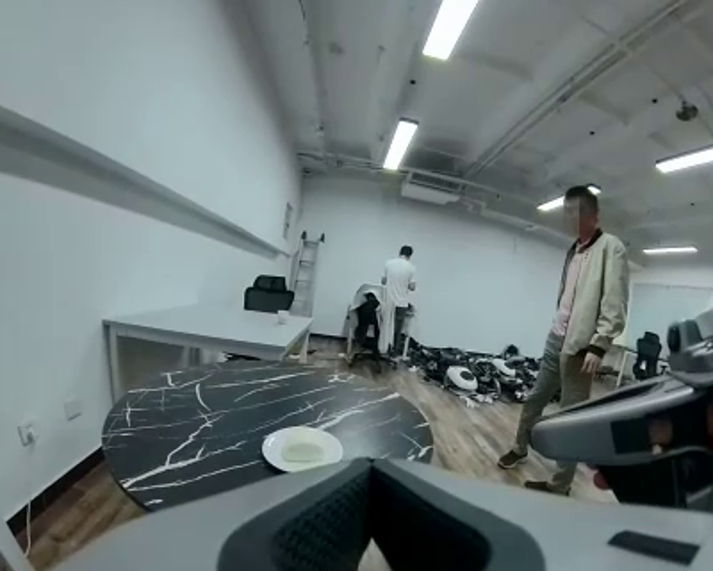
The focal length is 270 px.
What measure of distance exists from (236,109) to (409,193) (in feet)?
10.742

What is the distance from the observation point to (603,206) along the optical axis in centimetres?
401.9

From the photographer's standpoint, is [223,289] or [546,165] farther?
[546,165]

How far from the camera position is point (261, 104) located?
7.985ft

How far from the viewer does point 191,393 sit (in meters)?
0.609

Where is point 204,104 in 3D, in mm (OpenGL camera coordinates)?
(-1006, 1238, -1554)

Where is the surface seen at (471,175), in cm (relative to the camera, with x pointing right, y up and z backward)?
(193.7, 194.0, -435.5)

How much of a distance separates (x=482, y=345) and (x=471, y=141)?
359.1 centimetres

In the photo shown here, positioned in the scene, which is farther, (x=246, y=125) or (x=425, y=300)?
(x=425, y=300)

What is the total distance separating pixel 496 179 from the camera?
4466 mm

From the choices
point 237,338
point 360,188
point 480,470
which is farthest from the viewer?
point 360,188

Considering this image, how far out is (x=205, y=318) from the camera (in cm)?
144.3

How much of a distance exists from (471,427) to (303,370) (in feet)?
6.055

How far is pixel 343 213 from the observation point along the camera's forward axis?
4.819 metres

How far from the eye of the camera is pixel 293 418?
57.2cm

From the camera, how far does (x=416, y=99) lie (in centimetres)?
289.9

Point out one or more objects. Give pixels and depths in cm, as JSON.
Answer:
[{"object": "plate", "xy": [300, 448], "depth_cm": 44.7}]

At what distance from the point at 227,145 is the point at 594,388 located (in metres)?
5.815
